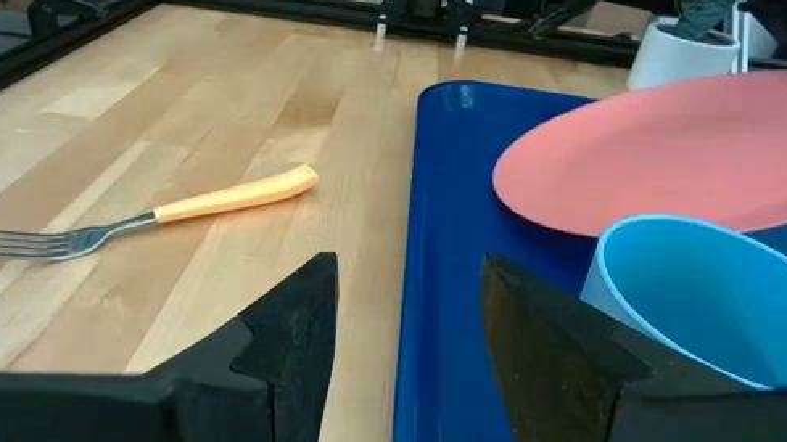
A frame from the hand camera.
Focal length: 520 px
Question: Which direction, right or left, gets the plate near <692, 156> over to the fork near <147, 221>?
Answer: left

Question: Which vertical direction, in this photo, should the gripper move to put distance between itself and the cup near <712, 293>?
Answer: up

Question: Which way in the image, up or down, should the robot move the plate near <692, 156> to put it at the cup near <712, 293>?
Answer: down

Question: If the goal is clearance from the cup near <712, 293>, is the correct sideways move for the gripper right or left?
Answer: left

